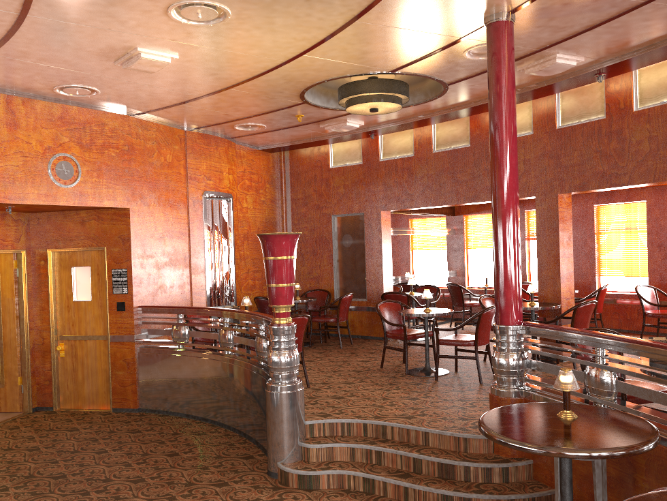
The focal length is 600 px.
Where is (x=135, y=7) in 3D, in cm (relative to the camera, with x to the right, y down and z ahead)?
(-138, -169, 423)

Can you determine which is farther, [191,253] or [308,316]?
[191,253]

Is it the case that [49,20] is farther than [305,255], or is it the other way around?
[305,255]

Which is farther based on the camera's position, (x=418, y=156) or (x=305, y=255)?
(x=305, y=255)

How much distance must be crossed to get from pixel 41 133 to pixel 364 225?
198 inches

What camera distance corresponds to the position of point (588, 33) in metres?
5.08

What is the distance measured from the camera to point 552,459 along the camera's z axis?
13.9ft

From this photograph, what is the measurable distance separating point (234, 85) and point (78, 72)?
1489 mm

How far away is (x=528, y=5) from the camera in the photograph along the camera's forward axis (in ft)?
14.6

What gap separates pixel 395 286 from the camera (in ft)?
33.2

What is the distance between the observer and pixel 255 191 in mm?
9849

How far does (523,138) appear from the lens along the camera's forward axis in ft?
25.5

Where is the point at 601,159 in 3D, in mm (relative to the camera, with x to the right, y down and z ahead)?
(3039, -1035, 6878)

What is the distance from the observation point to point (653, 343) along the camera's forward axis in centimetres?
348

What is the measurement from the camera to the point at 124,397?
23.7 feet

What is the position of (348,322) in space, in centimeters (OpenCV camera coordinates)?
(25, 120, 1002)

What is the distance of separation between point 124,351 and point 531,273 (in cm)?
713

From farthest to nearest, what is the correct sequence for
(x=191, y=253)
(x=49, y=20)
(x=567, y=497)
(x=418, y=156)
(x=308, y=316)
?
(x=418, y=156), (x=191, y=253), (x=308, y=316), (x=49, y=20), (x=567, y=497)

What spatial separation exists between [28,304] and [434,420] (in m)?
5.18

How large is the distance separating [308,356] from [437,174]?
10.5 ft

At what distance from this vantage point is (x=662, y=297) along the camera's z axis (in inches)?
357

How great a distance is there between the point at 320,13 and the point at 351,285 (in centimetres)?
604

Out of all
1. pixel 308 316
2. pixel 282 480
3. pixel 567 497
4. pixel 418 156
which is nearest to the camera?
pixel 567 497
